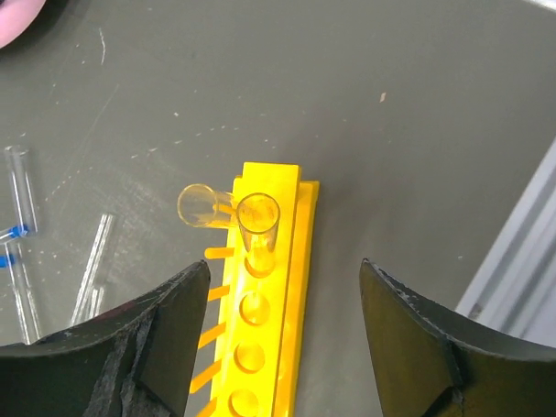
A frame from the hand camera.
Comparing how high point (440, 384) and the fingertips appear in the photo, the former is lower.
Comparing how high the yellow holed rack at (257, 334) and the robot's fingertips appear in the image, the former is lower.
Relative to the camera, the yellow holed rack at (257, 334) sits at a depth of 24 cm.
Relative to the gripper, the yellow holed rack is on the left.
